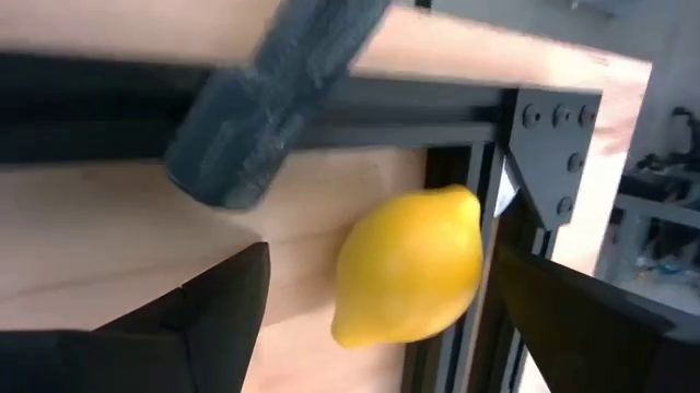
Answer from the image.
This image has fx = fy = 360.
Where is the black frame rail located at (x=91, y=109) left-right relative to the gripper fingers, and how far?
Around 5.8 cm to the left.

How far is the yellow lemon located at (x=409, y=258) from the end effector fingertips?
0.8 cm in a straight line.

